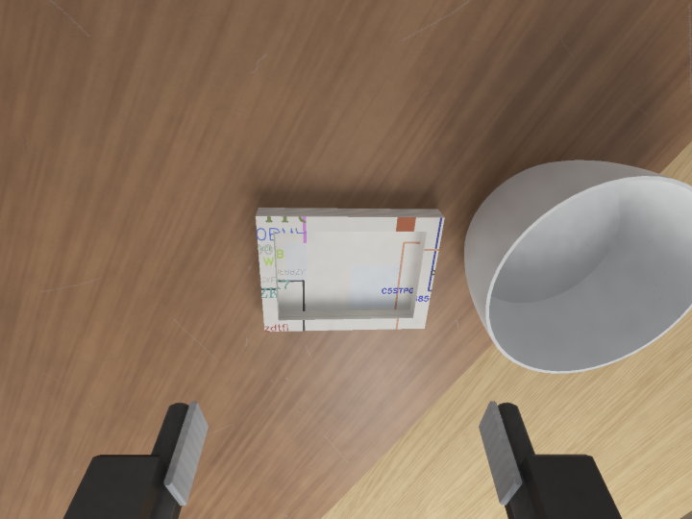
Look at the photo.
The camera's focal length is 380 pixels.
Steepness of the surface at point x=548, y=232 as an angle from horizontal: 0°
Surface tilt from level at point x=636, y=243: 75°
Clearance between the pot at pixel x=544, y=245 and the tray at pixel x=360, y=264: 0.014 meters
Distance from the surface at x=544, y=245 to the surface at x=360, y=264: 0.103 meters
